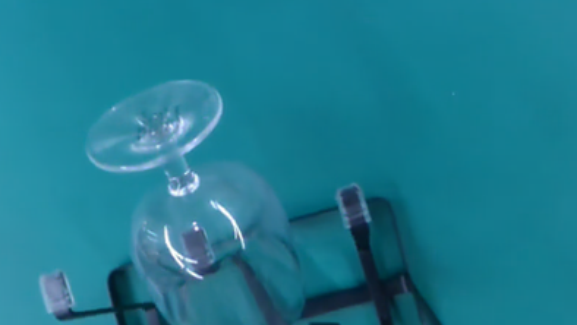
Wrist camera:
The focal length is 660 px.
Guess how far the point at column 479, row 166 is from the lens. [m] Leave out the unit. 0.446
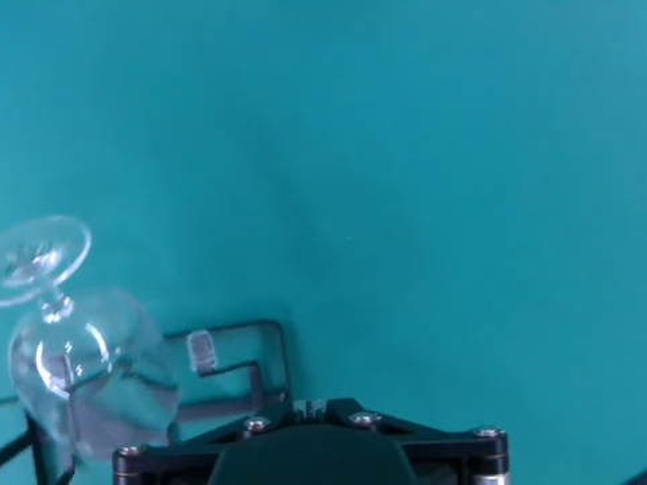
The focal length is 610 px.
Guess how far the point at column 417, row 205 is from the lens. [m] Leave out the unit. 0.431
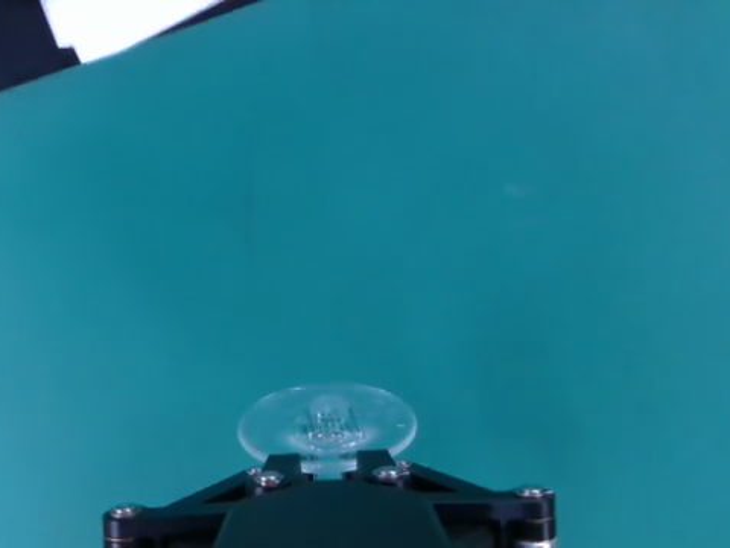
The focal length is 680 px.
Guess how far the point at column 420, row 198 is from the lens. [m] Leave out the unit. 0.385
